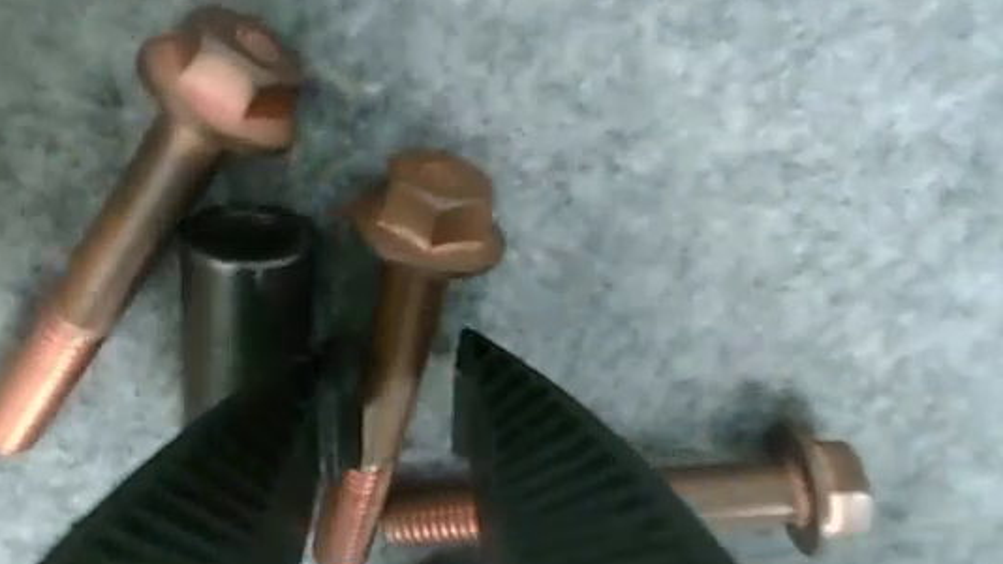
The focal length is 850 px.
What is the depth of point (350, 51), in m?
0.11
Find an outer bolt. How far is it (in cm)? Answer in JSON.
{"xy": [141, 254], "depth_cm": 11.1}
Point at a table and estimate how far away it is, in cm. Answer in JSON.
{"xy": [703, 47], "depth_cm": 11.2}
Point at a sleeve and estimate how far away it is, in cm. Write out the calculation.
Pixel: (246, 301)
Edge pixels: (246, 206), (252, 383)
Apparent size = sqrt((252 - 246)^2 + (383 - 206)^2) = 177 px
True size ≈ 2.3 cm
Distance = focal length * true size / apparent size = 850 * 2.3 / 177 = 11.0 cm
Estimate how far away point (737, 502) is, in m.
0.13
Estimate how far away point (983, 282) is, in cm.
13.0
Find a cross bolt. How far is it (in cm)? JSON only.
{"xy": [735, 493], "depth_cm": 13.2}
